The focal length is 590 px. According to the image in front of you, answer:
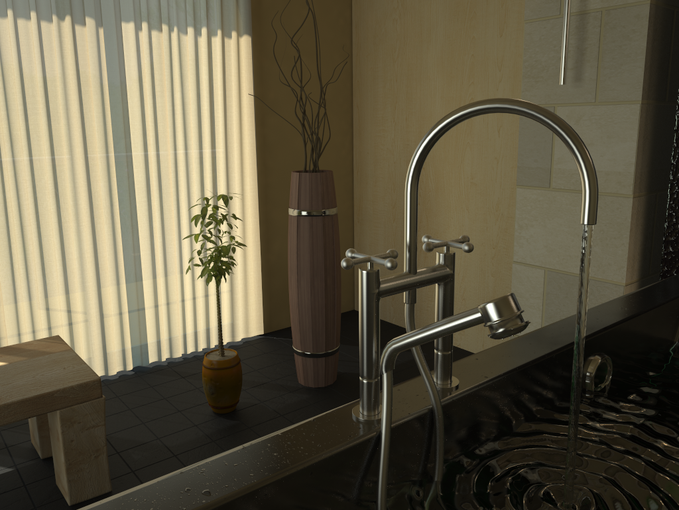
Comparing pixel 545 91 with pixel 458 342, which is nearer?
pixel 545 91

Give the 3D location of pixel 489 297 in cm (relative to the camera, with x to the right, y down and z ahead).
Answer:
(75, 26, 293)

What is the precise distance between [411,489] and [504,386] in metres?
0.26

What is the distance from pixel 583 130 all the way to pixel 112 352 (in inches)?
88.9

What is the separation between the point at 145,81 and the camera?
2698 millimetres

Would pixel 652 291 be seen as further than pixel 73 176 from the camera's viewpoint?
No

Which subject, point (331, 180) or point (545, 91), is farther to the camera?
point (331, 180)

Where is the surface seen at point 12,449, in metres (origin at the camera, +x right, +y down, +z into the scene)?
(-1.23, 0.76, 2.20)

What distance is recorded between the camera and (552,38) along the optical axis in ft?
7.01

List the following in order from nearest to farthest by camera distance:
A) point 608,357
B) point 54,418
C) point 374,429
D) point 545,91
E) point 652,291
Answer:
1. point 374,429
2. point 608,357
3. point 652,291
4. point 54,418
5. point 545,91

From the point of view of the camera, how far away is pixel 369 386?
0.86 meters

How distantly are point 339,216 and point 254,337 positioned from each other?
0.89 m

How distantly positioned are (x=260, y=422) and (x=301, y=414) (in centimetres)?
17

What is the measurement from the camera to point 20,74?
7.83 ft

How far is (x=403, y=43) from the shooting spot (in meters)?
3.14

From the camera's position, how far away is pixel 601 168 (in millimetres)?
2058

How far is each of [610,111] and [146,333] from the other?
2.25 m

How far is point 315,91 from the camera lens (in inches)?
132

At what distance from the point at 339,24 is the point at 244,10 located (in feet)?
2.10

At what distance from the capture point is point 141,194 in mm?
2785

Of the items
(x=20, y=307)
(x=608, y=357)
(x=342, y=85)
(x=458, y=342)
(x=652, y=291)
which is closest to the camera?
(x=608, y=357)

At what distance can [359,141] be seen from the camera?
3.53 metres

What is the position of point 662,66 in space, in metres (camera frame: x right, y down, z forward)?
(1.09, -0.60, 1.98)
